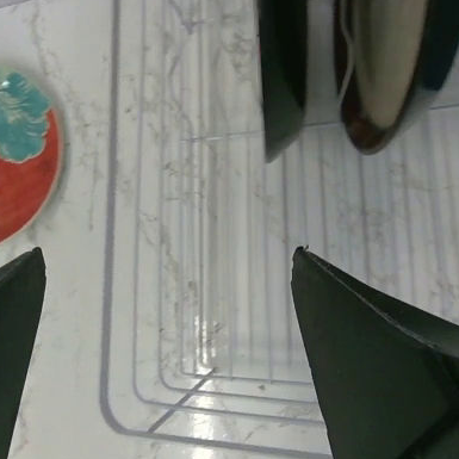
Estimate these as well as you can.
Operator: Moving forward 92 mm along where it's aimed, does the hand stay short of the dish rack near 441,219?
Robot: yes
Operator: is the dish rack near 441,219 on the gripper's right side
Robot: yes
